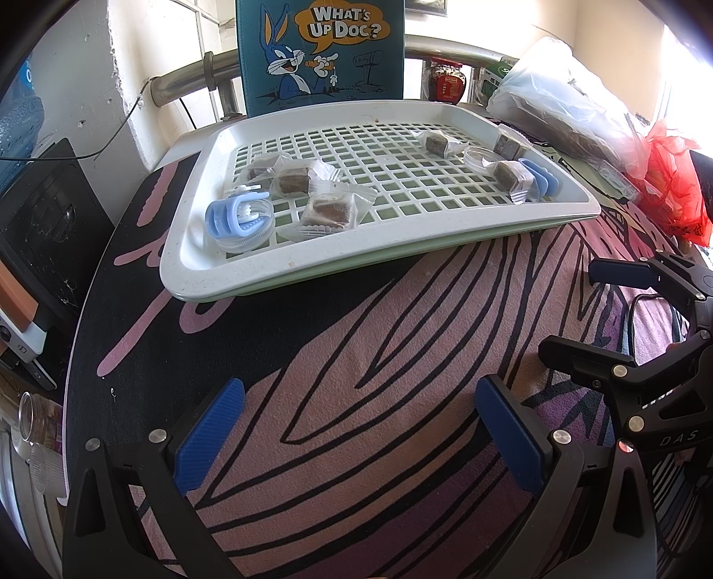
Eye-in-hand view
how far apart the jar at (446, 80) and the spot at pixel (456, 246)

Approximately 18 inches.

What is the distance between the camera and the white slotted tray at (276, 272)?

The depth is 4 inches.

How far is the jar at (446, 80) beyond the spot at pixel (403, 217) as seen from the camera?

Roughly 9 inches farther from the camera.

